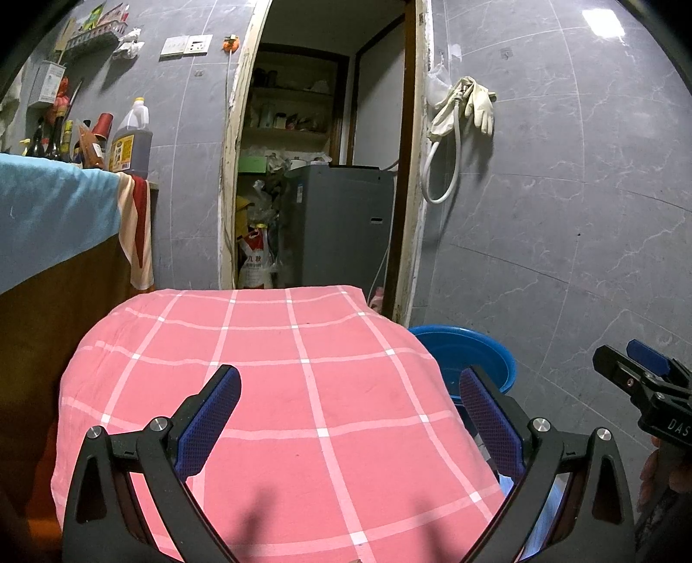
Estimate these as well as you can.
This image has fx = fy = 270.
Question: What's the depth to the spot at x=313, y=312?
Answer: 17.3 in or so.

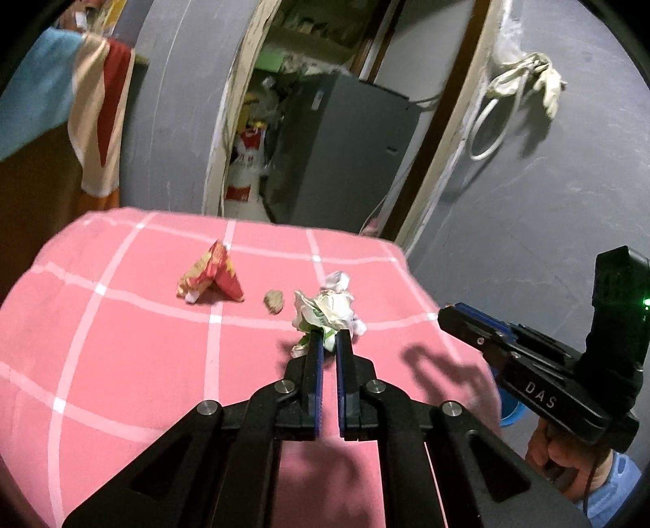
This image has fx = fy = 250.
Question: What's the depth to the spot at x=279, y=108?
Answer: 48.7 in or so.

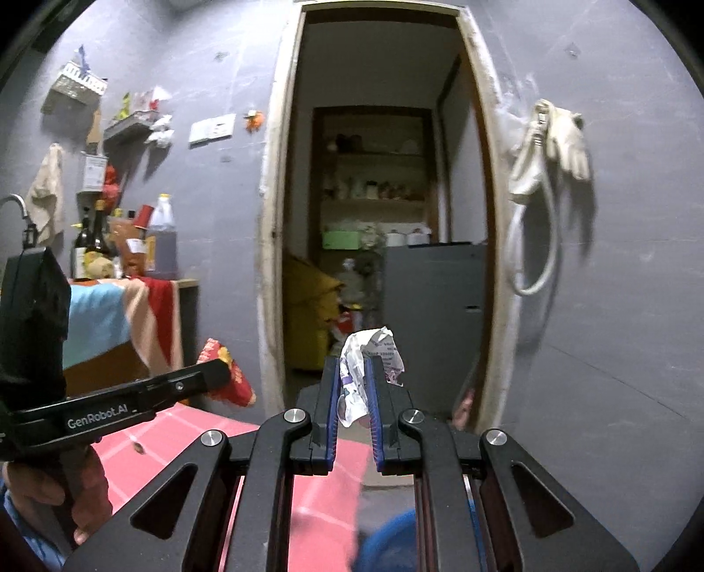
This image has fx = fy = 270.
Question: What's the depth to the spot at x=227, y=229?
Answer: 28.6 in or so.

